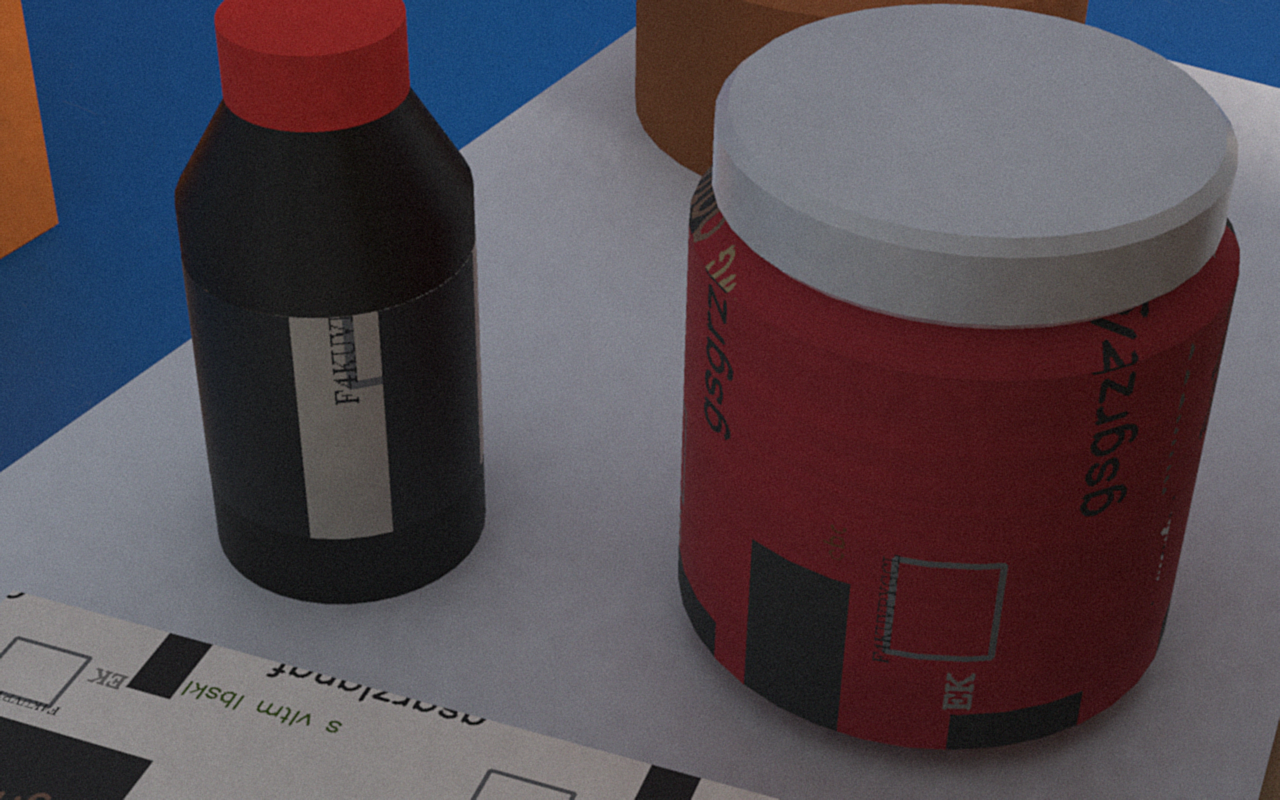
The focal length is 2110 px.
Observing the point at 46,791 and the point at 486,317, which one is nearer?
the point at 46,791

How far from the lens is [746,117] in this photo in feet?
1.035

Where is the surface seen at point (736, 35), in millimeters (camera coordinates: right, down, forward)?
(22, -81, 471)

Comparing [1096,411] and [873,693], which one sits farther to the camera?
[873,693]

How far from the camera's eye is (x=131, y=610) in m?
0.371

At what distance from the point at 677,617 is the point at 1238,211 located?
195mm

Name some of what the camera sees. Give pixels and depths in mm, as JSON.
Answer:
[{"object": "bottle", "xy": [333, 307], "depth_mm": 337}]

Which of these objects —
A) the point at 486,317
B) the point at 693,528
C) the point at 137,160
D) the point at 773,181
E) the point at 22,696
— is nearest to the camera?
the point at 773,181

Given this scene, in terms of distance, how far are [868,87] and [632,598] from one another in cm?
10.4

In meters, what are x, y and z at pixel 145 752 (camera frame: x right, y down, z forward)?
(-0.073, 0.052, 0.312)

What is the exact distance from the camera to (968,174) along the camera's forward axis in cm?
30.2

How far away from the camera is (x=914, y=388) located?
29.8 cm

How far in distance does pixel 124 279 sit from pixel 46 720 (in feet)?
4.398

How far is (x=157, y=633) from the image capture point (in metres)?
0.333

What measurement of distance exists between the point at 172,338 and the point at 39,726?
1.264 meters

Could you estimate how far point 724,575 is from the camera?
0.342 meters

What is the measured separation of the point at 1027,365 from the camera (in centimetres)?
29.6

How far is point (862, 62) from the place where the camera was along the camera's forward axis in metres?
0.331
